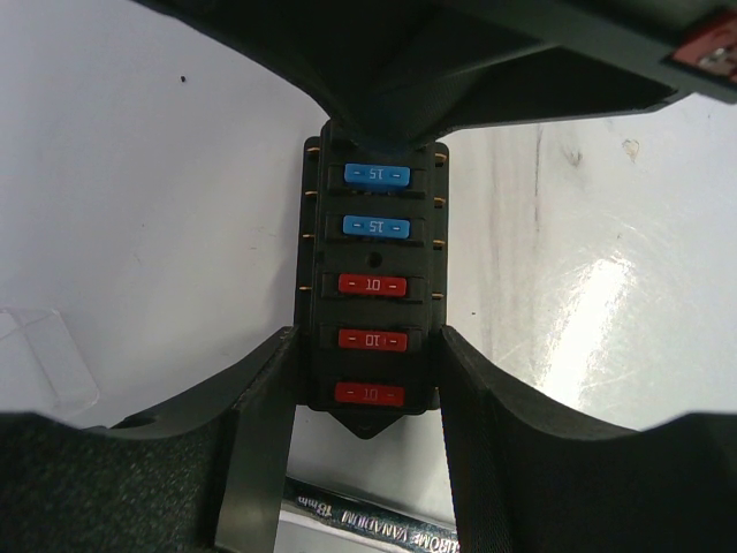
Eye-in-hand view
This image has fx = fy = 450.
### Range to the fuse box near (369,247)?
5.4 inches.

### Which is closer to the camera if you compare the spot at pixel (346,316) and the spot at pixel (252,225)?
The spot at pixel (346,316).

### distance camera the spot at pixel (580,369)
6.5 inches.

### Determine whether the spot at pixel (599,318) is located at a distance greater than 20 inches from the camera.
No.

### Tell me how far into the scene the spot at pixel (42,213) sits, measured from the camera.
6.4 inches.

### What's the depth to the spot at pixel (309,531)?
6.1 inches.

